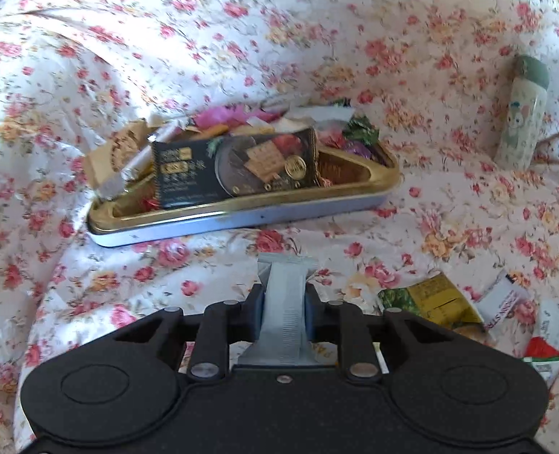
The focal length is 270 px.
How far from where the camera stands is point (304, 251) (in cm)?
20.4

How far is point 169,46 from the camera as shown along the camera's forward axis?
0.875 feet

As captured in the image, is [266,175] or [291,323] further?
[266,175]

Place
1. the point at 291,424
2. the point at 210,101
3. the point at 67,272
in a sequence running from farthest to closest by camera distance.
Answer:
the point at 210,101
the point at 67,272
the point at 291,424

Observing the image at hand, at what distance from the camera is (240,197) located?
0.205m

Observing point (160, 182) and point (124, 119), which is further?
point (124, 119)

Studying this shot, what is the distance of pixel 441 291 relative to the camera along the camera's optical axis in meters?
0.149

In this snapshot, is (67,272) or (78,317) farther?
(67,272)

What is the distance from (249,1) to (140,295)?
0.301 meters

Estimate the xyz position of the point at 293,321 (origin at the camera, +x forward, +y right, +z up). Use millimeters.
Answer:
(110, 6, -40)

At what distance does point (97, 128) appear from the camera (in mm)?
260

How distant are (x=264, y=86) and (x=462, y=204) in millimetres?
289

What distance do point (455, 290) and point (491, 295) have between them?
0.042 meters

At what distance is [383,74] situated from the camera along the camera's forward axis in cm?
29.6

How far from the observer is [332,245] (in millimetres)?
207

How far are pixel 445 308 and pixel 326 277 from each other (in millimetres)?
87

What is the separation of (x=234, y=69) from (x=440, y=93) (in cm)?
29.8

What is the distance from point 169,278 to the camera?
7.54 inches

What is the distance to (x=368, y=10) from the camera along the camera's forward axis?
211 mm

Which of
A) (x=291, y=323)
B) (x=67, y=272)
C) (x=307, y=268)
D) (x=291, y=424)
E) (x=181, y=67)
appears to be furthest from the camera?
(x=181, y=67)

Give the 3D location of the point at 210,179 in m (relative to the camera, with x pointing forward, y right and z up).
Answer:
(0.203, -0.054, 0.037)

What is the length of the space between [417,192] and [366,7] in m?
0.212

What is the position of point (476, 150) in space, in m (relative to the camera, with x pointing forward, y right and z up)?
(0.335, 0.315, 0.124)
